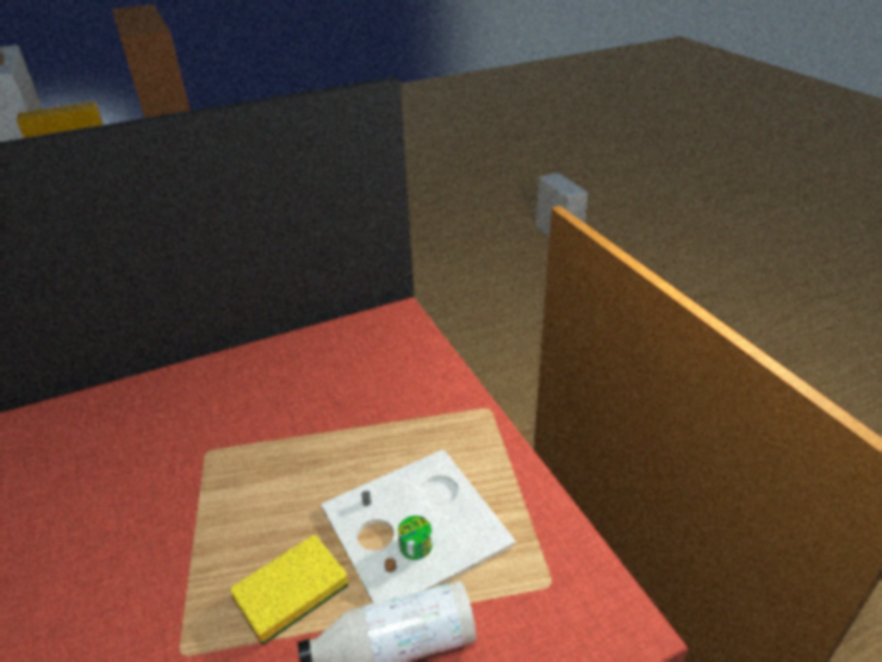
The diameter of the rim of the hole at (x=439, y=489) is 0.051 m.
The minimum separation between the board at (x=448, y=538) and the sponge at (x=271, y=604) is 0.014 m.
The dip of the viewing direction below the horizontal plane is 37 degrees.
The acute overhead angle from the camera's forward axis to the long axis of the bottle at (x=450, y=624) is 76 degrees.
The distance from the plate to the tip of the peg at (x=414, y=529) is 0.032 m.
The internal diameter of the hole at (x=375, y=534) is 0.048 m.
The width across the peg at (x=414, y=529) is 0.042 m.
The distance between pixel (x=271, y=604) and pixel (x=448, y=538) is 0.221 m.
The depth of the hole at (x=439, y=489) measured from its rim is 0.007 m.
